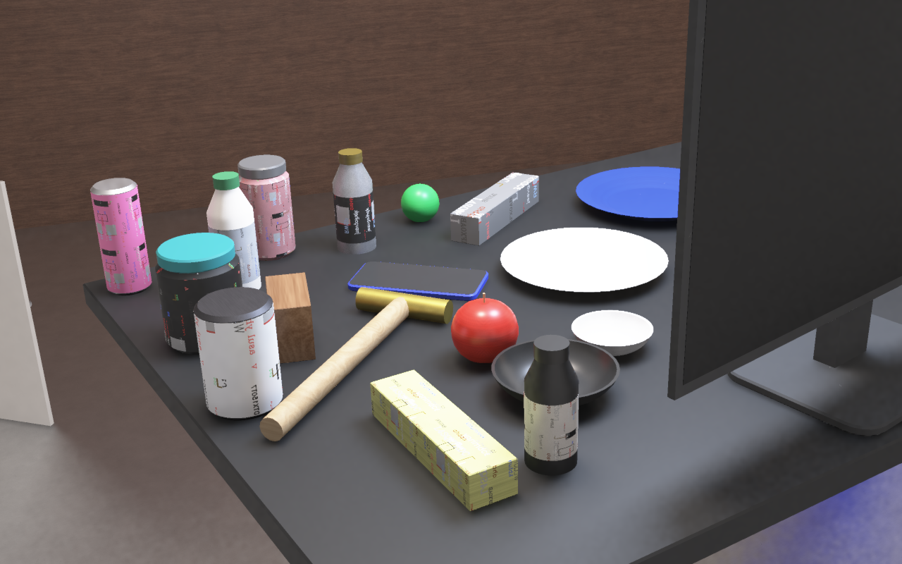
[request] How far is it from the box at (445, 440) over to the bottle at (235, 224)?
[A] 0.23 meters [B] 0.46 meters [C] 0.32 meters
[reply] B
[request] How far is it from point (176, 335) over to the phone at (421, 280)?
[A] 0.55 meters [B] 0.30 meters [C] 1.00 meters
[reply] B
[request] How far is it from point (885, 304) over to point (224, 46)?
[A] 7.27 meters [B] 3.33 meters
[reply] B
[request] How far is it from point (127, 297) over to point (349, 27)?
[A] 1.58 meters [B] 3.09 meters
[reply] B
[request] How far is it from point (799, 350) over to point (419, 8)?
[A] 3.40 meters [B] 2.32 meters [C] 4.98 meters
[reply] A
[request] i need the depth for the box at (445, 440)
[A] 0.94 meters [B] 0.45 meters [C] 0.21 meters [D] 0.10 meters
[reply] A
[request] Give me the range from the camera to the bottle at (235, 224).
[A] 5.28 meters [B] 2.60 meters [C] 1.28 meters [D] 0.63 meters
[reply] C
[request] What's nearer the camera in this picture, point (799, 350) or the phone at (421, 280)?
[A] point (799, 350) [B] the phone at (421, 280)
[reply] A
